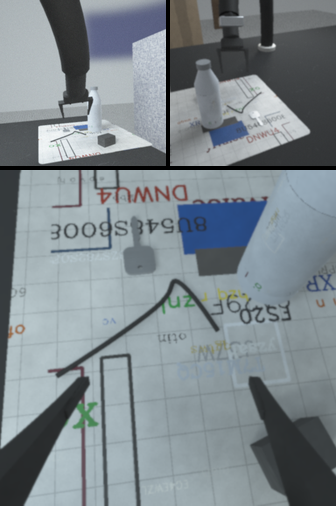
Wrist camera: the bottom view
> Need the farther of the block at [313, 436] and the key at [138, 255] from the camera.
key
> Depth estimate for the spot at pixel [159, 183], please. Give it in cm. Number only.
26.4
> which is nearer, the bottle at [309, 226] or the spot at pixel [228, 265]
bottle at [309, 226]
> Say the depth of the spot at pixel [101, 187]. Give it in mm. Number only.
261
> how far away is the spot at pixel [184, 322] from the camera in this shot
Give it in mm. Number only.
220
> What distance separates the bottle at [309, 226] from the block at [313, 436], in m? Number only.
0.126
